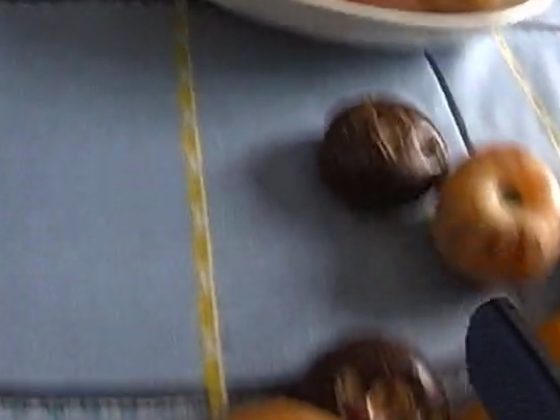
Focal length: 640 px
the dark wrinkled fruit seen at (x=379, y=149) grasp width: 4 cm
